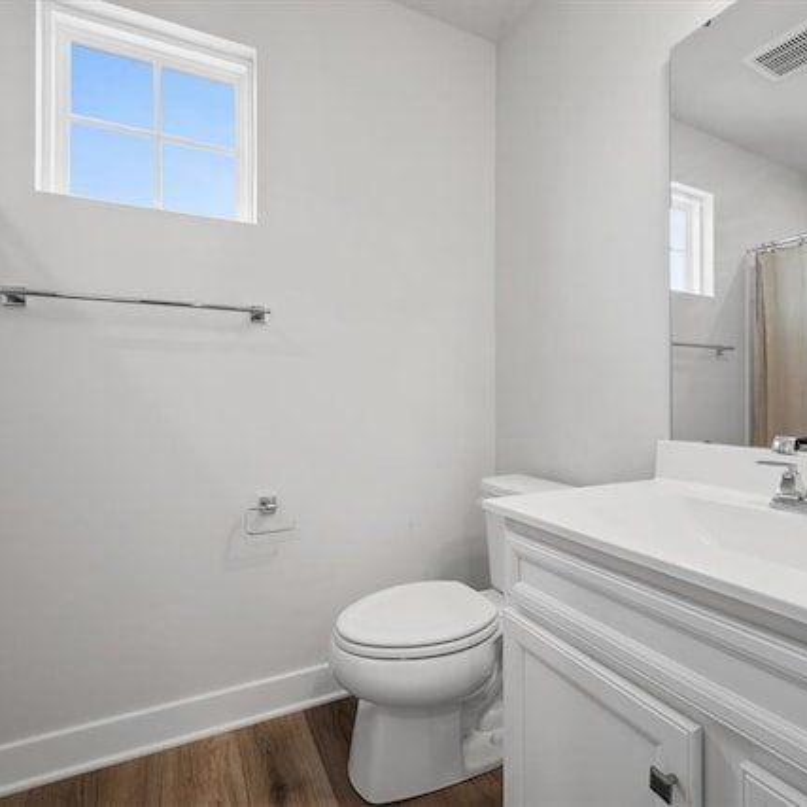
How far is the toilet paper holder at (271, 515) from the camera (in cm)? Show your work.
Endpoints: (243, 521), (292, 521)
Real size ≈ 15.8 cm
Apparent size = 292 − 243 = 49 px
Focal length ≈ 500 px
Distance = focal length × real size / apparent size = 500 × 15.8 / 49 = 161.2 cm
